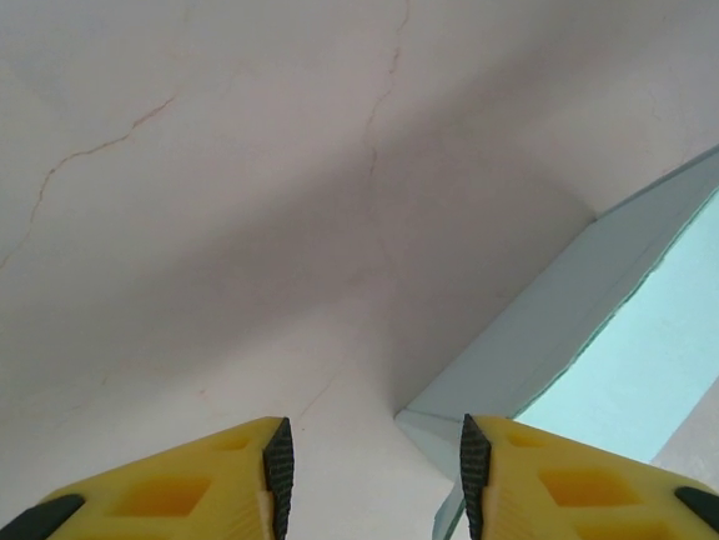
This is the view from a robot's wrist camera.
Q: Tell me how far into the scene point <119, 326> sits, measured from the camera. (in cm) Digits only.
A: 22.3
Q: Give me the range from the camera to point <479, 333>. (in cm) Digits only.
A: 24.0
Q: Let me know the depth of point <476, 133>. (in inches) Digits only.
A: 10.5
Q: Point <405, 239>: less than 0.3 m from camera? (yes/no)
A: Yes
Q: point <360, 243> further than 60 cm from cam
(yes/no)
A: No
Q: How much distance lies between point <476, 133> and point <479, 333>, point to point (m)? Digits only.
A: 0.109
